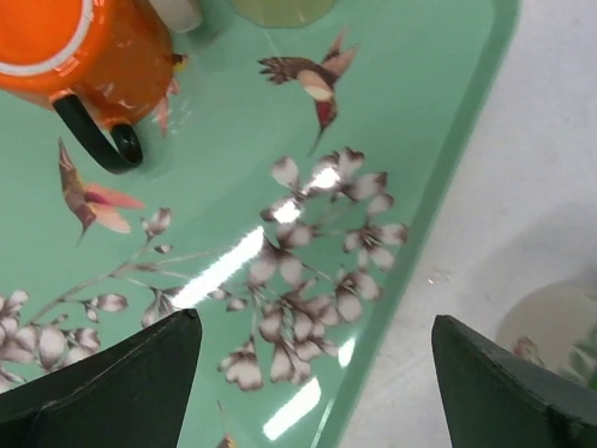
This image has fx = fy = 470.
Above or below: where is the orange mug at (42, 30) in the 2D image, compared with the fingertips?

above

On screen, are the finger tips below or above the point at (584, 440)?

above

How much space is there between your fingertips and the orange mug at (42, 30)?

19.0 cm

